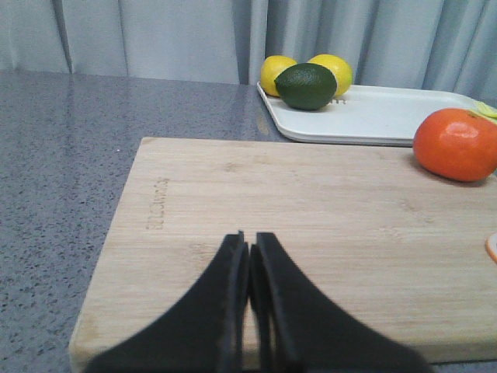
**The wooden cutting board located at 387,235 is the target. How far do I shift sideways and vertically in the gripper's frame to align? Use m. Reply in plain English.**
To line the gripper up with the wooden cutting board located at 387,235 in its own frame, it should move 0.092 m to the right and 0.055 m down.

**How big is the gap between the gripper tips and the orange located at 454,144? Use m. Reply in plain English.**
Measured at the fingertips, my distance to the orange located at 454,144 is 0.271 m.

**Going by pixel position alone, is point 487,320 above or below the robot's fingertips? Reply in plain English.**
In the image, point 487,320 is below the robot's fingertips.

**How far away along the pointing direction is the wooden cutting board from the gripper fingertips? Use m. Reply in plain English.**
Counting only the direction the gripper points, the wooden cutting board is ahead of the jaw tips by 0.121 m.

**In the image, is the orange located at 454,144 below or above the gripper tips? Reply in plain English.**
In the image, the orange located at 454,144 is above the gripper tips.

